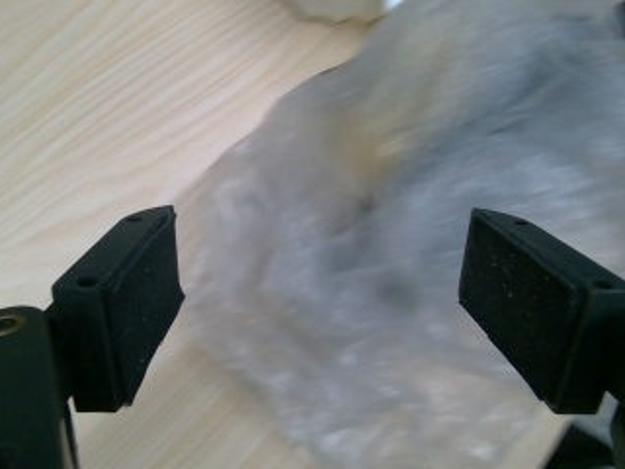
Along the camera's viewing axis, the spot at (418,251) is 235 millimetres out.
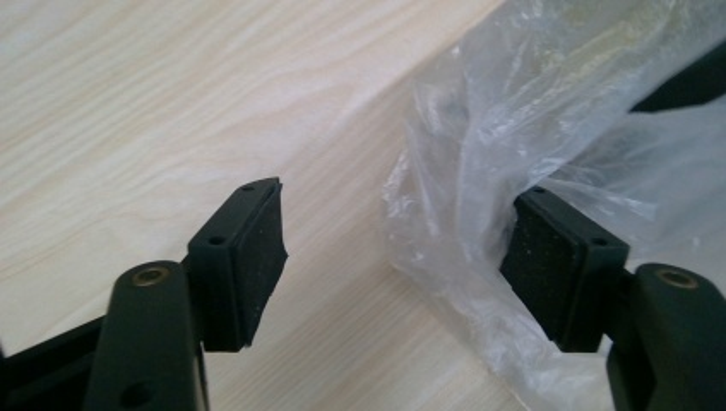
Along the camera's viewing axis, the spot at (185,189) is 170 millimetres out.
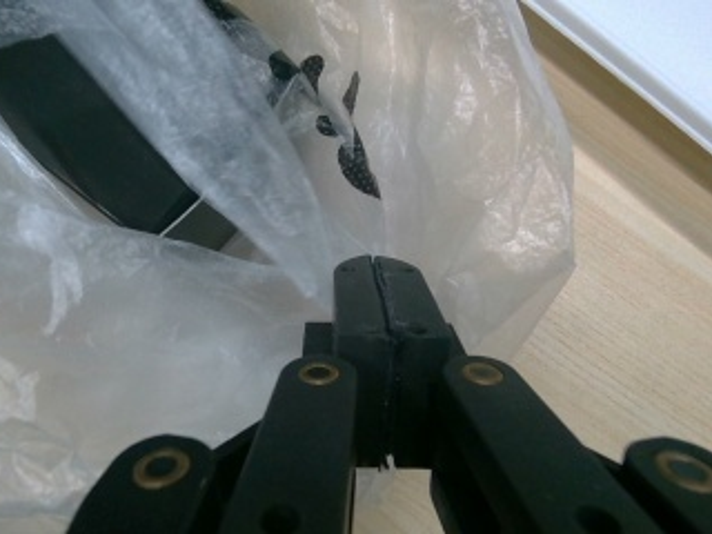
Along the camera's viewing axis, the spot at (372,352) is 77 millimetres out.
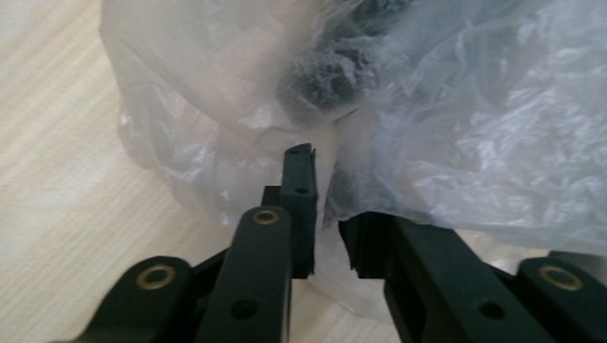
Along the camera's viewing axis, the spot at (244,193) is 104 millimetres out.
